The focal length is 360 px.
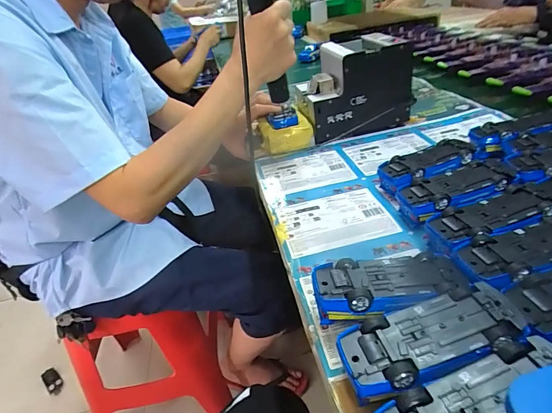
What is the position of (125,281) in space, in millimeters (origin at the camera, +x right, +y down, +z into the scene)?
(-272, 136, 647)

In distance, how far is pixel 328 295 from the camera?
0.977ft

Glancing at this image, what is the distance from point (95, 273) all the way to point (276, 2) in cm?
54.3

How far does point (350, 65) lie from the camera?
0.603 metres

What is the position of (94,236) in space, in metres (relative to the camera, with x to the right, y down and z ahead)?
(-0.326, 0.055, 0.642)

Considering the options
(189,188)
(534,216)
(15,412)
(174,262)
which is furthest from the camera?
(15,412)

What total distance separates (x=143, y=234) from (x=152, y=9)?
4.280 ft

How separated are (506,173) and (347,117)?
0.966ft

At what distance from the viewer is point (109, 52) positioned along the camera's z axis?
0.714m

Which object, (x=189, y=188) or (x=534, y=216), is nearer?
(x=534, y=216)

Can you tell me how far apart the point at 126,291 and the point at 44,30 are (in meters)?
0.428

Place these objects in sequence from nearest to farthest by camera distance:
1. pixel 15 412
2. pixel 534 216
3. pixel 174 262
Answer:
1. pixel 534 216
2. pixel 174 262
3. pixel 15 412

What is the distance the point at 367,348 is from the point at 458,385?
0.201 feet

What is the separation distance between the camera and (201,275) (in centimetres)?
66.8

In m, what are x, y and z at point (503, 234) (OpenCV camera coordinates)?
(0.212, 0.026, 0.334)

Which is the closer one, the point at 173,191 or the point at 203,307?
the point at 173,191

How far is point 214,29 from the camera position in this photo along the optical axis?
147.5cm

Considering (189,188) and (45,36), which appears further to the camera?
(189,188)

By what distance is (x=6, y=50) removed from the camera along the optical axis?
42.9cm

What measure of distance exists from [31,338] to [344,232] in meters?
1.291

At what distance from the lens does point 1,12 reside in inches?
17.79

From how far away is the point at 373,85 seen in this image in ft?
2.052

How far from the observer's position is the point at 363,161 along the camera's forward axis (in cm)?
58.1
